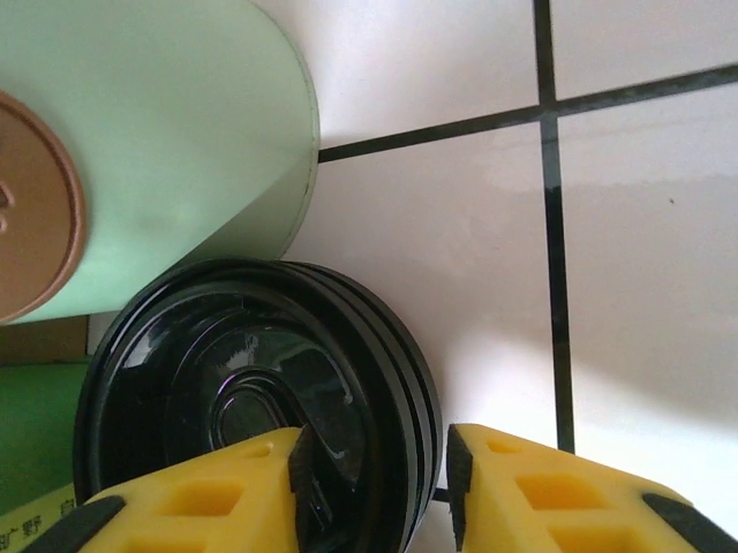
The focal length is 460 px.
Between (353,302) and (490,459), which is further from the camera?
(353,302)

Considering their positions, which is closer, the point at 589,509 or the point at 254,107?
the point at 589,509

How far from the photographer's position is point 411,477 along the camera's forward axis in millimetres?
88

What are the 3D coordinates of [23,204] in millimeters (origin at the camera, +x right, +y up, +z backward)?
(-57, 13, -75)

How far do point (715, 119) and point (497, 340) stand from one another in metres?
0.07

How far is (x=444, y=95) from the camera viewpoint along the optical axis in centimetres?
11.9

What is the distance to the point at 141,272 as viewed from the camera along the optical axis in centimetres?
10.8

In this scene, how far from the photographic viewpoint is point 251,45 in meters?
0.12

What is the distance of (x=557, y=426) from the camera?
11.2 centimetres

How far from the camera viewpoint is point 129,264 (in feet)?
0.34

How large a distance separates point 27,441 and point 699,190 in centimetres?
17.8

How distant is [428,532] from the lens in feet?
0.43

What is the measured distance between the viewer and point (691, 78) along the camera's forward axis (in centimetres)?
9.5

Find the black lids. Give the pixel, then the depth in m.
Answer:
[231,381], 0.111 m

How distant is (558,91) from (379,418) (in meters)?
0.09

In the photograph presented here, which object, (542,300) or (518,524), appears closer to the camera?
(518,524)

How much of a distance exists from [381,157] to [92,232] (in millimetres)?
75

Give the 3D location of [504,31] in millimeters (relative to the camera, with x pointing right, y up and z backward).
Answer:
(34, 62, -111)
